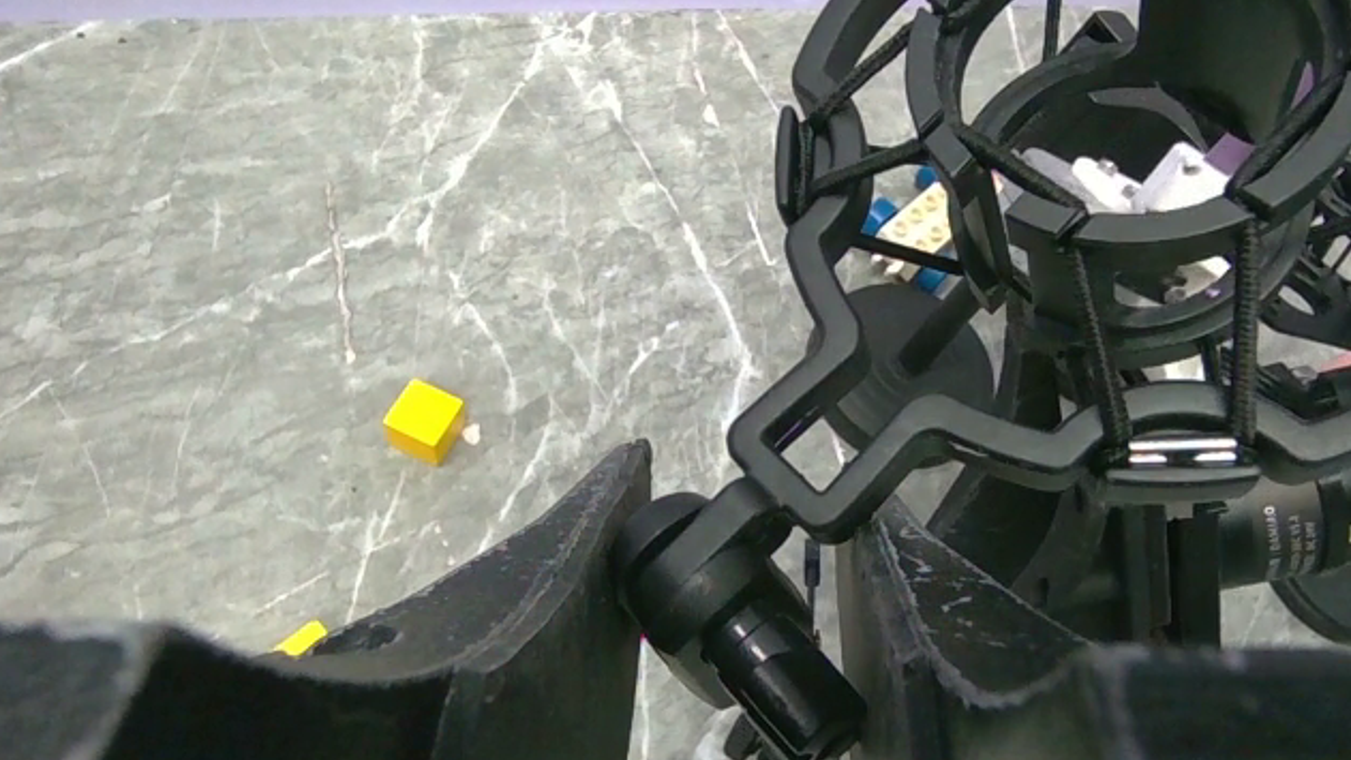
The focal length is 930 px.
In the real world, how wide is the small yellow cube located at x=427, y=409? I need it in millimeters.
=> 31
